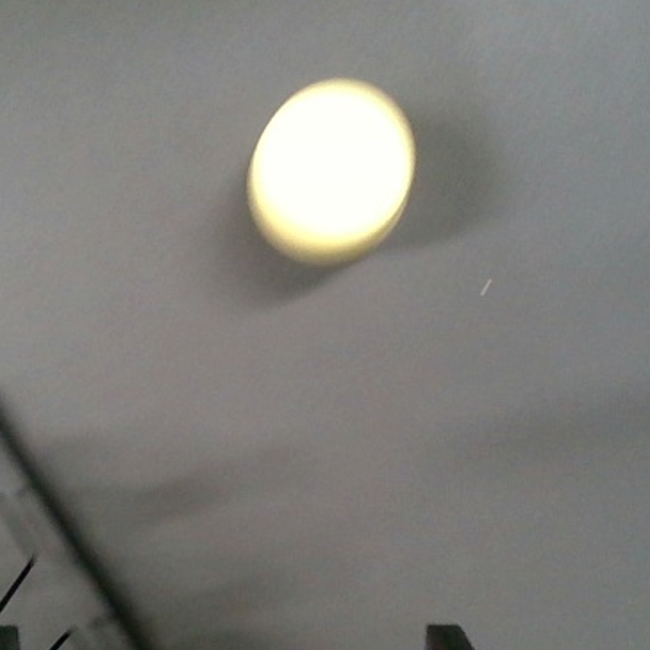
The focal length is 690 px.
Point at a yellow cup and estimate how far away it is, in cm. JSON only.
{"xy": [334, 170], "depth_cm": 24.7}
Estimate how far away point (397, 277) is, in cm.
33.9
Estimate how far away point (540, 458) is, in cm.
35.9
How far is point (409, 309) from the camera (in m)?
0.343
